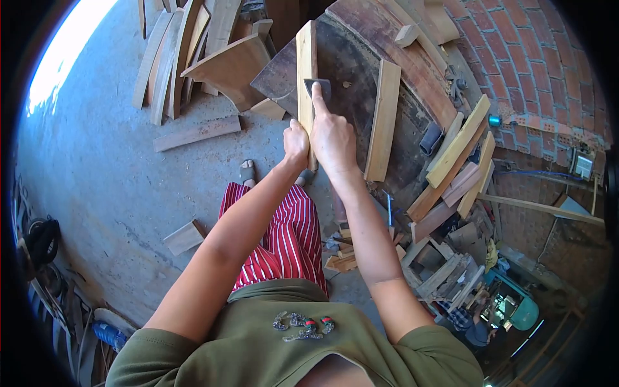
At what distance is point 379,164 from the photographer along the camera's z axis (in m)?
0.487

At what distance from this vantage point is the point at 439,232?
2.206 ft

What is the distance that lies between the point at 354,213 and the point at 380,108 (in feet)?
0.955

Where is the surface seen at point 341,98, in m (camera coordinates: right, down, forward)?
(0.062, -0.228, 0.426)

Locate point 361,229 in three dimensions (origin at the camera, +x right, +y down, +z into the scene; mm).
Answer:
(72, 53, 300)

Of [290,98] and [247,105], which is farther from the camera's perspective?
[247,105]

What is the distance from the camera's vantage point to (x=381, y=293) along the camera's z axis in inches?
11.02

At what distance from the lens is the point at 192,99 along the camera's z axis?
0.853 metres

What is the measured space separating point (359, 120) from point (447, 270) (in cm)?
140.8

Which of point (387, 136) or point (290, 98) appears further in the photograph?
point (387, 136)

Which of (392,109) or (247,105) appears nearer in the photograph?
(392,109)

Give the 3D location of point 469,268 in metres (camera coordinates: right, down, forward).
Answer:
(1.222, 0.584, 1.145)

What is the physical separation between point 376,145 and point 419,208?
262mm

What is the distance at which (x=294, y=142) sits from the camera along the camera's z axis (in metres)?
0.373

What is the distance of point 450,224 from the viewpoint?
0.676m

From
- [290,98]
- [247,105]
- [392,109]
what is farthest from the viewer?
[247,105]

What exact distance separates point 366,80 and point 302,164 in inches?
10.89

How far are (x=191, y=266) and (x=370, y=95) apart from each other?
0.508m

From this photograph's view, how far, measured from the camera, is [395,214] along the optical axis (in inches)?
56.78

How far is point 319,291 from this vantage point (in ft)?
1.235

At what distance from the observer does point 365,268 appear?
1.029 ft

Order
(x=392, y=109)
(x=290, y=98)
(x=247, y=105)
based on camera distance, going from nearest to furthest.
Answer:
1. (x=290, y=98)
2. (x=392, y=109)
3. (x=247, y=105)

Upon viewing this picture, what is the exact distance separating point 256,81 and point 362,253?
1.307ft
